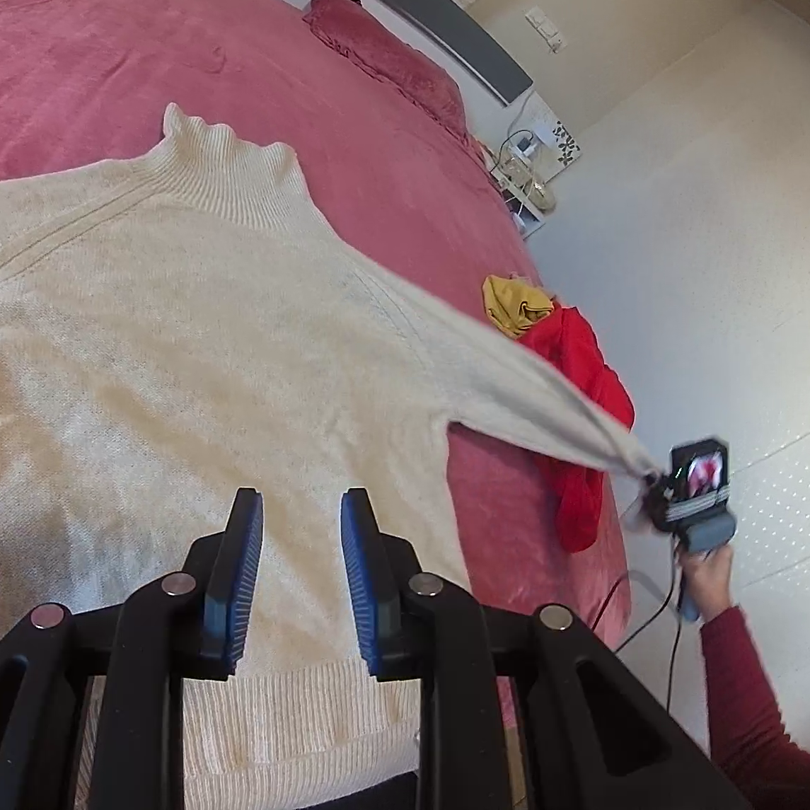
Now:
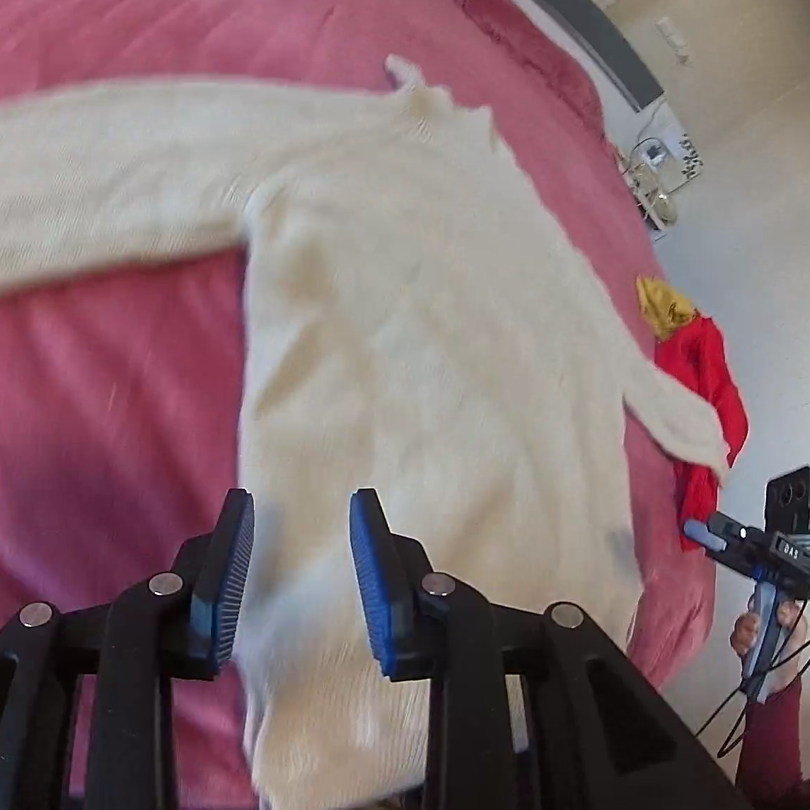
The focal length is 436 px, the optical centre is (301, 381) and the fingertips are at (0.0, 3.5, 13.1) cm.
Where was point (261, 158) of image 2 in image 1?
out of view
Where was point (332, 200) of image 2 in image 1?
[27, 299]
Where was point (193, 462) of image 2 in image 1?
out of view
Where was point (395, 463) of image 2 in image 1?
[92, 547]
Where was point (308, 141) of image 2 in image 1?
[24, 239]
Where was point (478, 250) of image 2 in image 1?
[219, 307]
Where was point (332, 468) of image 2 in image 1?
[31, 556]
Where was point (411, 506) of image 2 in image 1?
[108, 591]
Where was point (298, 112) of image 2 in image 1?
[20, 207]
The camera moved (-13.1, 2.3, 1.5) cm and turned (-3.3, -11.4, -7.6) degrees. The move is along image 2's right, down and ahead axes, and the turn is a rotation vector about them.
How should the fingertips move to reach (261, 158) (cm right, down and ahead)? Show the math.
Same point in image 1: out of view, so can't triangulate
Estimated depth ≈ 23.5 cm
Right of the camera ≈ -2.4 cm
Down from the camera ≈ -13.3 cm
Offset = (right, down, depth) − fingertips = (-2.4, -13.3, 23.5) − (0.0, 3.5, 13.1) = (-2.4, -16.8, 10.4) cm
Between the fingers? no
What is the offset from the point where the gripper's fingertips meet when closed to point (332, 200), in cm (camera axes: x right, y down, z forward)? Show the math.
Same point in image 1: (27, 299)
Lens distortion: too large to triangulate
Estimated depth ≈ 24.9 cm
Right of the camera ≈ 1.9 cm
Down from the camera ≈ -11.0 cm
Offset = (right, down, depth) − fingertips = (1.9, -11.0, 24.9) − (0.0, 3.5, 13.1) = (1.9, -14.5, 11.8) cm
Between the fingers? no
